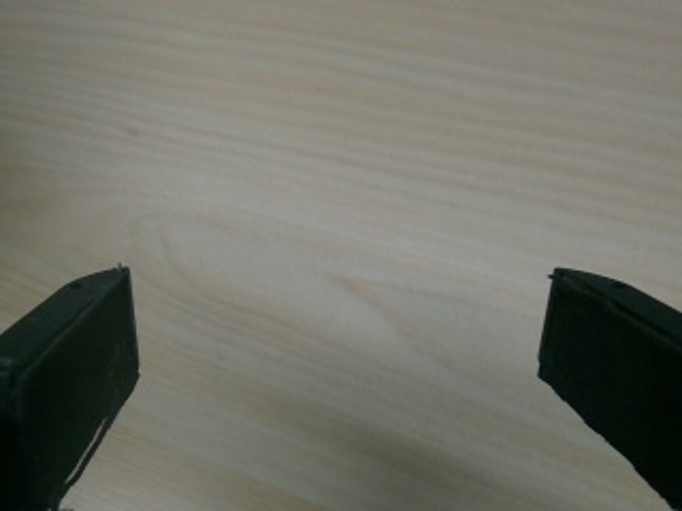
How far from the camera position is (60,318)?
6.7cm

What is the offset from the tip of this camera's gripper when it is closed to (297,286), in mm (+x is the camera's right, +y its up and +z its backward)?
(-14, -2, -50)

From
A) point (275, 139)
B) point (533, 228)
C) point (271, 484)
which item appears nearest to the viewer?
point (271, 484)

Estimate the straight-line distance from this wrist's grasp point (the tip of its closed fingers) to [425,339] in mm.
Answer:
55

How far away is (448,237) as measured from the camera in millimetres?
172

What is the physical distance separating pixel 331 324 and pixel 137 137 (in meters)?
0.120

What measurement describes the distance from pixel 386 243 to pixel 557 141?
0.082m

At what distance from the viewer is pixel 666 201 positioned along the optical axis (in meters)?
0.177

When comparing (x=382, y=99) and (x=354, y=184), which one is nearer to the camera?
(x=354, y=184)

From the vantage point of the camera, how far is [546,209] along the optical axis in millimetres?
175

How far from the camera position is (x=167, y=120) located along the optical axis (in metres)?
0.199

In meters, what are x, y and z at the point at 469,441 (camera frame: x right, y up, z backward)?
(0.038, -0.055, -0.141)

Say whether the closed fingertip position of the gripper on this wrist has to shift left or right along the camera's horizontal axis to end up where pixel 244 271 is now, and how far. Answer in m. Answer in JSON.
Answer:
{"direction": "left", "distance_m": 0.033}

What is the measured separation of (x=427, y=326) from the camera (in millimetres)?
156

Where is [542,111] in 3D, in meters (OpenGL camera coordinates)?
(0.081, 0.058, -0.195)

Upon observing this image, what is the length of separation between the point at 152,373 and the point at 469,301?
0.108 metres

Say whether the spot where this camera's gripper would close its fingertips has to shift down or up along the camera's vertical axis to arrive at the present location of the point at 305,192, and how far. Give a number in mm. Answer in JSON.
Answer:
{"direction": "up", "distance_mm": 33}

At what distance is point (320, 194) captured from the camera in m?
0.180

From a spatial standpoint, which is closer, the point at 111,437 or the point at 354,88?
the point at 111,437

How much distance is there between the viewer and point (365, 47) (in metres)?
0.219

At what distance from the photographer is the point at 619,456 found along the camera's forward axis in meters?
0.139

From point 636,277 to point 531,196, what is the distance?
4.3 centimetres

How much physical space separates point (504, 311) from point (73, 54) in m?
0.230

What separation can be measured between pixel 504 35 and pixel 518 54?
14 millimetres

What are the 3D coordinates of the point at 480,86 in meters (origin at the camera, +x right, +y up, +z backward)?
(0.060, 0.073, -0.206)

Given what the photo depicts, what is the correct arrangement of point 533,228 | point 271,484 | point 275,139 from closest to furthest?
point 271,484, point 533,228, point 275,139

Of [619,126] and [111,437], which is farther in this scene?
[619,126]
